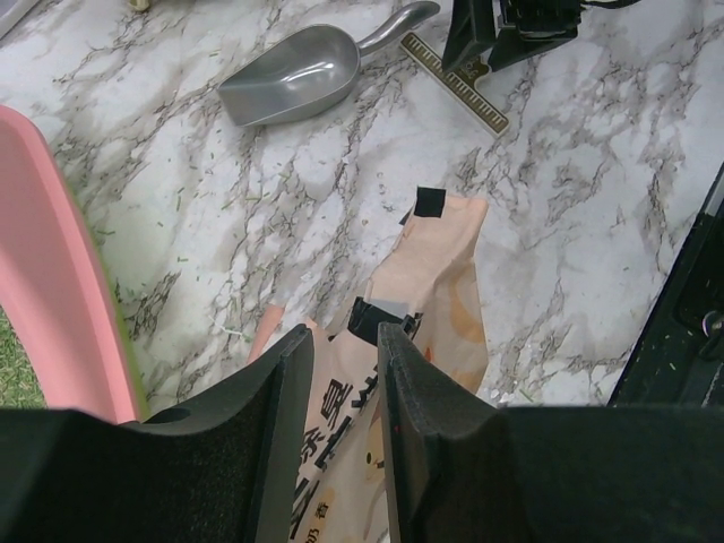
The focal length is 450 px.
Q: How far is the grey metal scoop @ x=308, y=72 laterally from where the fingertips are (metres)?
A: 0.049 m to the left.
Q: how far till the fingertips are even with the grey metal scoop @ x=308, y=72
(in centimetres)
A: 37.3 cm.
